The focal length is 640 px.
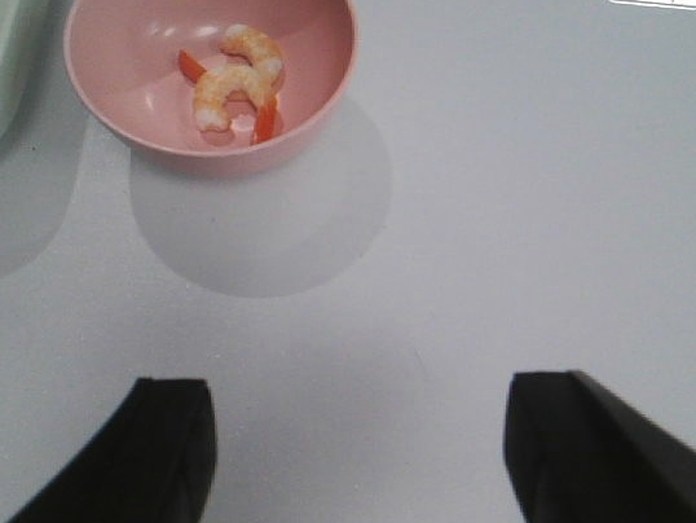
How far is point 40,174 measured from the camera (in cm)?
33.0

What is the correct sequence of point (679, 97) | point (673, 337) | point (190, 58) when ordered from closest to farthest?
point (673, 337), point (190, 58), point (679, 97)

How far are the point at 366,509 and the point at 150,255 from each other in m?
0.158

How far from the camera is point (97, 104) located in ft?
0.941

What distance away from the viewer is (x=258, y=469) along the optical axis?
0.927 feet

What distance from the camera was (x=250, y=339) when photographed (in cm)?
30.4

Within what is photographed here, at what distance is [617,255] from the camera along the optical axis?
332 millimetres

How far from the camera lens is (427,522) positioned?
27.8 cm

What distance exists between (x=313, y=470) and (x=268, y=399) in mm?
37

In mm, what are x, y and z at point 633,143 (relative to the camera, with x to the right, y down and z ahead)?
(160, -67, 359)

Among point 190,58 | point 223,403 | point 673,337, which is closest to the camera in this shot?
point 223,403

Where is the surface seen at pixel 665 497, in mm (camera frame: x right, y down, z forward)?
(38, 28, 77)

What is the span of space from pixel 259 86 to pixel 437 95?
0.102m

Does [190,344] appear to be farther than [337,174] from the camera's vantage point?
No

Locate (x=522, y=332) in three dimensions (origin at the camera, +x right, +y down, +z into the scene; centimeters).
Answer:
(8.5, 3.4, 31.3)

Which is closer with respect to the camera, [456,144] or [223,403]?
[223,403]

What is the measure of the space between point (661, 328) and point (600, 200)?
2.89 inches

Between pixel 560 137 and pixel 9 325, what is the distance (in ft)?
0.984

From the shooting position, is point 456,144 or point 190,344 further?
point 456,144

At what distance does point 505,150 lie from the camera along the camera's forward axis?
0.352 metres

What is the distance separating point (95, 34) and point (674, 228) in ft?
1.014

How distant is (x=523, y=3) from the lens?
394mm

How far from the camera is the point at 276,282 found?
0.316 m
